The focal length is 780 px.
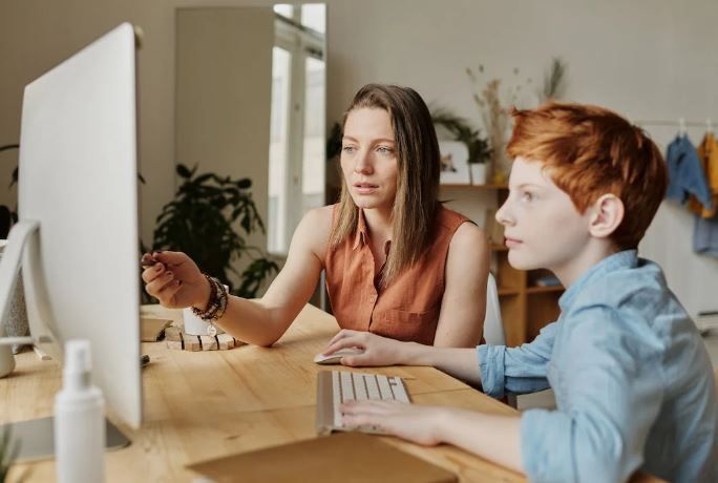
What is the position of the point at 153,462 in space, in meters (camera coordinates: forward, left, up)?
(0.94, 0.25, -0.27)

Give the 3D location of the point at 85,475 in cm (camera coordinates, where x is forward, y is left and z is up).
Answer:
(74, 26, -22)

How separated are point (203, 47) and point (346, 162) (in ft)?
8.33

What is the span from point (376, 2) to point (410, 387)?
11.5 feet

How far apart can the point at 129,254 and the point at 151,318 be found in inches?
43.8

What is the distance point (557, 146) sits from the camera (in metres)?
1.07

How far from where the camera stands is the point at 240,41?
405 centimetres

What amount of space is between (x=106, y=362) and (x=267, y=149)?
326 centimetres

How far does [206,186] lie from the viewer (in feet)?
13.0

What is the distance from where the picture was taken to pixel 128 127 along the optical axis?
29.8 inches

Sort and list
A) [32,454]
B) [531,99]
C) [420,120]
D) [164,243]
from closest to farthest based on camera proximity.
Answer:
[32,454], [420,120], [164,243], [531,99]

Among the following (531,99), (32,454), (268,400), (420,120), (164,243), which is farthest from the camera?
(531,99)

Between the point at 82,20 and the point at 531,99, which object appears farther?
the point at 531,99

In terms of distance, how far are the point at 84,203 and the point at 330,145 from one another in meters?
3.41

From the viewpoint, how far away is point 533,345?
1379mm

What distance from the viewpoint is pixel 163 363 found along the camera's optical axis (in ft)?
4.86

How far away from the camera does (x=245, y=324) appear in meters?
1.61

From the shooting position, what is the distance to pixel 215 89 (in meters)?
4.05

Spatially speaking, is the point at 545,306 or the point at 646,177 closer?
the point at 646,177

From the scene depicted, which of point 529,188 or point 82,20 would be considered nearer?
point 529,188

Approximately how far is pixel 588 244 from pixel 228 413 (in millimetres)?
579

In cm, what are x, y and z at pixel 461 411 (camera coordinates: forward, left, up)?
(100, -13, -22)

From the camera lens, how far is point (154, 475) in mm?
898
